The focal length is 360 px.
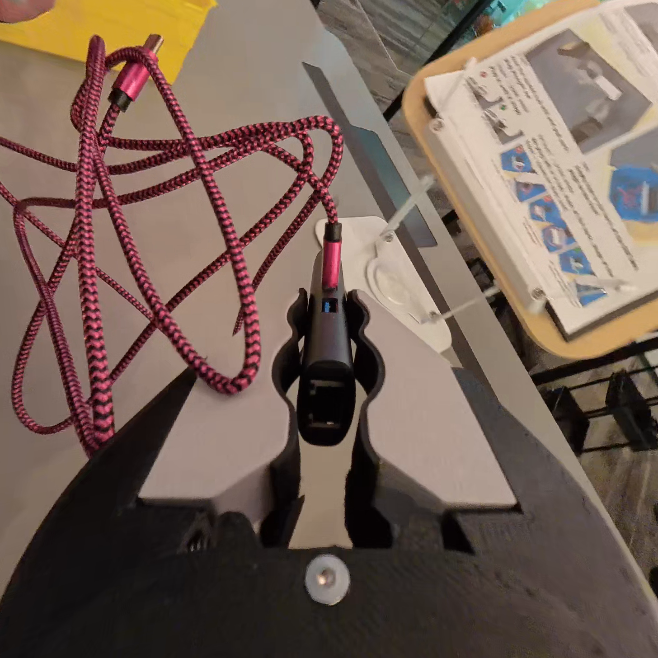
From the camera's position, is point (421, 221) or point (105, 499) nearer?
point (105, 499)

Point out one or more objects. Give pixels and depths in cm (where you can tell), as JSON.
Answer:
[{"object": "free plug", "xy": [133, 77], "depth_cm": 13.5}, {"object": "pink braided USB cable", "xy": [154, 196]}, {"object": "dark grey USB hub", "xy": [326, 346], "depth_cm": 10.0}]

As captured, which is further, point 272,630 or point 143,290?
point 143,290

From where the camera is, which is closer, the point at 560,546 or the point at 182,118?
the point at 560,546

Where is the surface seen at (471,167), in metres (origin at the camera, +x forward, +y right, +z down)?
(0.355, 0.138, -0.157)

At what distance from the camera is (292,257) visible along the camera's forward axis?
0.422 m

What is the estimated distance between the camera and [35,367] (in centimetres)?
23.8

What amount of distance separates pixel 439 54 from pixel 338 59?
1.243 metres

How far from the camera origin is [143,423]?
0.252ft

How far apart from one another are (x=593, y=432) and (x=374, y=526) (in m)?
2.731

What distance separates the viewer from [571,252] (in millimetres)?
348

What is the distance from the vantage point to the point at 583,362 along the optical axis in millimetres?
1846

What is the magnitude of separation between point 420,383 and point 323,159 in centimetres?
52.7

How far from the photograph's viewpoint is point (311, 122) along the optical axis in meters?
0.123

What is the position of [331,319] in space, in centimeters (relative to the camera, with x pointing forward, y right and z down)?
(11.3, 0.1, -0.3)

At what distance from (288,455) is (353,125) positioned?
2.309 feet

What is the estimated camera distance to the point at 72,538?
5.7cm

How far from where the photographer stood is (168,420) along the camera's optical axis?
3.05 inches
